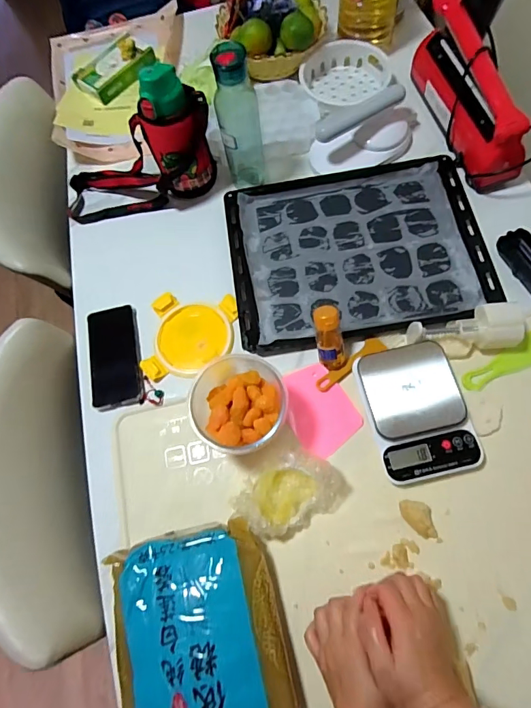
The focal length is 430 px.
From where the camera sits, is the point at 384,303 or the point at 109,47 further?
the point at 109,47

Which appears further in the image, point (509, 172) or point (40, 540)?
point (509, 172)

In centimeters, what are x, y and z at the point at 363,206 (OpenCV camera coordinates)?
(16.6, -25.0, 72.4)

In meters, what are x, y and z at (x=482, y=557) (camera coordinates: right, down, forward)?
(0.270, 0.254, 0.532)

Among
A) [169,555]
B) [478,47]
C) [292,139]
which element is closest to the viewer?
[169,555]

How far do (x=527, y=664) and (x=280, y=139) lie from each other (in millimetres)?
839

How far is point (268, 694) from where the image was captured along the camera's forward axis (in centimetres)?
46.3

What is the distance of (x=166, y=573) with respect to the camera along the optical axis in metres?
0.511

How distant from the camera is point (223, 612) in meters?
0.488

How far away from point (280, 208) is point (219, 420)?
0.398m

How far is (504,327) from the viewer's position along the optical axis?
0.575 metres

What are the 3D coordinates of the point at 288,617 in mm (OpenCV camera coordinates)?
(28, 326, 527)

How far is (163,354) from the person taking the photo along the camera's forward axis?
0.658 metres

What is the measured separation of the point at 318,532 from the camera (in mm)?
555

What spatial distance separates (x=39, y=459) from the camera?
622 mm

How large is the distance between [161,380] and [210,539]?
242mm

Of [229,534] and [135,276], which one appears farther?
[135,276]

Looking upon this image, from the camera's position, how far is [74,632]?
517 millimetres

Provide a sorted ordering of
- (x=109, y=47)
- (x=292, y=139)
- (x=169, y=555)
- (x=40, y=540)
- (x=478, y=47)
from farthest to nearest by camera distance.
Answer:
(x=109, y=47), (x=292, y=139), (x=478, y=47), (x=40, y=540), (x=169, y=555)

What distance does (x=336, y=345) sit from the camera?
1.984 ft

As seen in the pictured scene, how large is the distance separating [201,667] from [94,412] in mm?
357

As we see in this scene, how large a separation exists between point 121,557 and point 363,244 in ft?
1.886

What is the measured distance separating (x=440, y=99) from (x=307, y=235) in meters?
0.325
